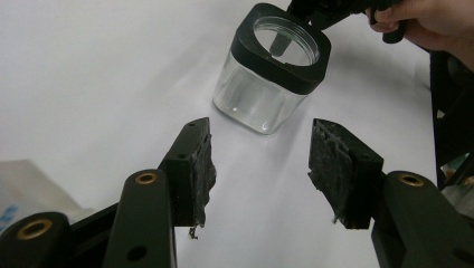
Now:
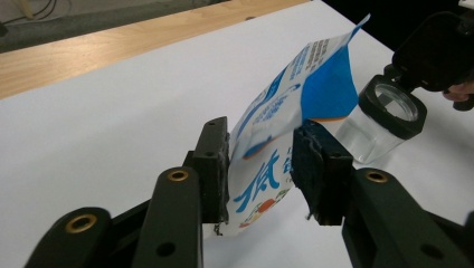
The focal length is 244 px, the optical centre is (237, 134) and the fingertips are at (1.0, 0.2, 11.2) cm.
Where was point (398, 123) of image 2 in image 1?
[291, 73]
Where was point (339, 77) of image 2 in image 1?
out of view
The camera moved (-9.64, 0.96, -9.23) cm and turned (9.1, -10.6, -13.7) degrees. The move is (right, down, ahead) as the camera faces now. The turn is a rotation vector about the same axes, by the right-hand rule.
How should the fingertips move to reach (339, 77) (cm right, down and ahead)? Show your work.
Match in image 1: out of view, so can't triangulate
Estimated depth ≈ 10.1 cm
Right of the camera = (x − centre x) × depth / focal length = (339 − 237) × 10.1 / 244 = 4.2 cm
Down from the camera = (y − centre y) × depth / focal length = (77 − 134) × 10.1 / 244 = -2.4 cm
From the fingertips = (right, down, depth) − fingertips = (4.2, -2.4, 10.1) − (1.0, 0.2, 11.2) = (3.2, -2.6, -1.1) cm
If I closed now, would that point be between the fingertips? no
